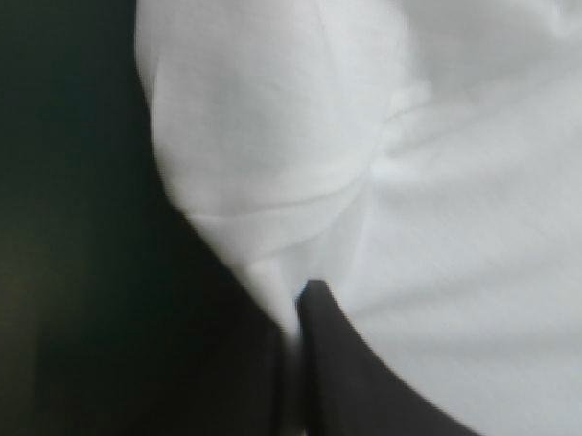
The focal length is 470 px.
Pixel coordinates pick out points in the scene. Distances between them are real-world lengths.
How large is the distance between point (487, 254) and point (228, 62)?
0.09 m

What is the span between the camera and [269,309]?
10.0 cm

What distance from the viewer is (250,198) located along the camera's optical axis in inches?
4.72

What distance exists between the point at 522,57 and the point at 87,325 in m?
0.14

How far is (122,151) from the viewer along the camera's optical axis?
0.12 m

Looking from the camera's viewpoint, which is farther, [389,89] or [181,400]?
[389,89]

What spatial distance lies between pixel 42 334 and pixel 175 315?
0.03m

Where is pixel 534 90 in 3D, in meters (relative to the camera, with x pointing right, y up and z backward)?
(0.071, 0.037, -0.137)

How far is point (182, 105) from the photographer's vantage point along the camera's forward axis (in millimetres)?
122

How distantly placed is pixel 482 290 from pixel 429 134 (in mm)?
46

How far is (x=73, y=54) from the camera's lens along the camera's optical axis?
0.397ft

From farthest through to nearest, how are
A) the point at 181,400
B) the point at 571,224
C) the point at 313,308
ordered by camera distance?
the point at 571,224
the point at 313,308
the point at 181,400

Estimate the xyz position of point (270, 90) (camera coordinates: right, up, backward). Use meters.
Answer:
(-0.005, 0.033, -0.120)

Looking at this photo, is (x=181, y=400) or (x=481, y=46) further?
(x=481, y=46)

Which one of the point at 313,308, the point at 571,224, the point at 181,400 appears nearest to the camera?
the point at 181,400

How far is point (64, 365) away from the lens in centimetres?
12.3

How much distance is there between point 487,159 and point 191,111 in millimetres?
83

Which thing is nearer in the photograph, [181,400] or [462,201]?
[181,400]

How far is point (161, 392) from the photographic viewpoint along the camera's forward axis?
0.423 feet

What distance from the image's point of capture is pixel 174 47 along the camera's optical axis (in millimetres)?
121

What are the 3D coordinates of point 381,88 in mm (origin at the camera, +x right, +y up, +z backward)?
(25, 36, -129)

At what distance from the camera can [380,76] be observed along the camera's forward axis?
0.13m

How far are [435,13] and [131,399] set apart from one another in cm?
13.0
